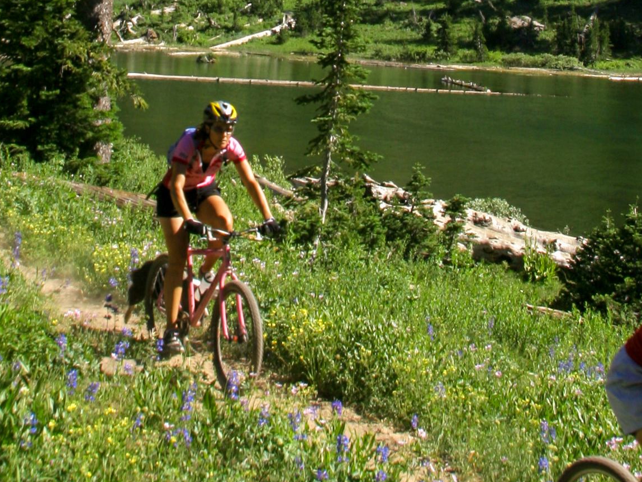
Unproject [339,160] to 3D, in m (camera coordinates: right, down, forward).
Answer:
(0.33, -1.43, 17.12)

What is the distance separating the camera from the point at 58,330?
7.57 metres

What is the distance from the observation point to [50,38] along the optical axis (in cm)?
1624

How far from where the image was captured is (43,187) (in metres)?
13.7

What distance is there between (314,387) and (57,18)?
433 inches

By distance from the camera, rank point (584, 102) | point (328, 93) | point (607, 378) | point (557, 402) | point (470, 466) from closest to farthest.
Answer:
point (607, 378) < point (470, 466) < point (557, 402) < point (328, 93) < point (584, 102)

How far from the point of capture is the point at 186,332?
7.85 m

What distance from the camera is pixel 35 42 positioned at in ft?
52.7

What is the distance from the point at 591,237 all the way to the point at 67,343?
11529mm

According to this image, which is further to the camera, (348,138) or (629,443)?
(348,138)

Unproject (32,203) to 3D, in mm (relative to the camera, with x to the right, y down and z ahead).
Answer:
(-3711, -484, 12170)

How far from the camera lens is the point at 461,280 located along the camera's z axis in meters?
13.2

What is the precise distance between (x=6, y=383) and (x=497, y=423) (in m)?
3.54

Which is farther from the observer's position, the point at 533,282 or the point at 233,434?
the point at 533,282

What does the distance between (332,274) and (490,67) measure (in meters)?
72.6

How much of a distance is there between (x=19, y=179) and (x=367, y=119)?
29.5m

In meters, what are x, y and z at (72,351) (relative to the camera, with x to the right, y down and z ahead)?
(-1.69, 0.76, 6.44)

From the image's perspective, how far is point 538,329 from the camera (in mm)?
10534

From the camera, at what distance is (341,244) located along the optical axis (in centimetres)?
1327

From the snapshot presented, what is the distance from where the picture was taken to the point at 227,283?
7570 mm

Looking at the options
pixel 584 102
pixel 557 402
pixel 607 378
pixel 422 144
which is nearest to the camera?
pixel 607 378

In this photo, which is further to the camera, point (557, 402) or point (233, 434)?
point (557, 402)

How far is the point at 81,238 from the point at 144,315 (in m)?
2.62
